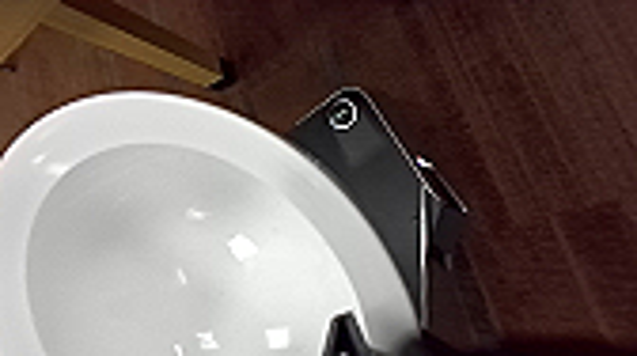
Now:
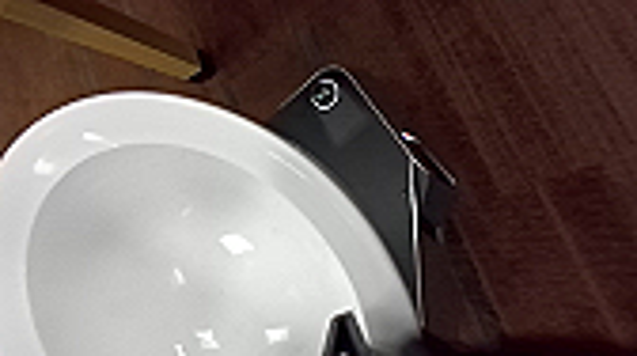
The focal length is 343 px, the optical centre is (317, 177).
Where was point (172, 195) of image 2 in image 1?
[198, 234]
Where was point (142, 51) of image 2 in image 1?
[167, 58]
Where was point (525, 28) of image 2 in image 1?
[547, 59]
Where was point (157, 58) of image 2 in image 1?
[181, 66]
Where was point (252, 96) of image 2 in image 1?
[270, 107]
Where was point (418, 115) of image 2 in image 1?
[434, 138]
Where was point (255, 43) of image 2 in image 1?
[277, 55]
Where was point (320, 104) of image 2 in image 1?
[337, 122]
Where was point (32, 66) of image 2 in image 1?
[60, 62]
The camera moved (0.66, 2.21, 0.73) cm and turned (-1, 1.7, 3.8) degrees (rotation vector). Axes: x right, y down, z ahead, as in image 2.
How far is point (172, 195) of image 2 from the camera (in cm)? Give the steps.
Match in image 1: (198, 234)
Lens distortion: small
Without the rotation = (198, 234) rotated by (1, -1.7, -3.8) degrees = (191, 237)
Shift in y = 237 − 195 = 42 px
Pixels from centre = 237 − 177 = 60 px
Depth = (focal length × move down − pixels from centre × move ahead) / shift = (343 × 2.21 − 60 × 0.73) / 42 = (758.03 − 43.8) / 42 = 714.23 / 42 = 17.0 cm
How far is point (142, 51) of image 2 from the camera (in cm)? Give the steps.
Match in image 1: (167, 58)
Lens distortion: small
Without the rotation = (167, 58) rotated by (1, -1.7, -3.8) degrees = (146, 60)
Shift in y = 60 − 51 = 9 px, too small to triangulate
Depth by eye ≈ 86.8 cm
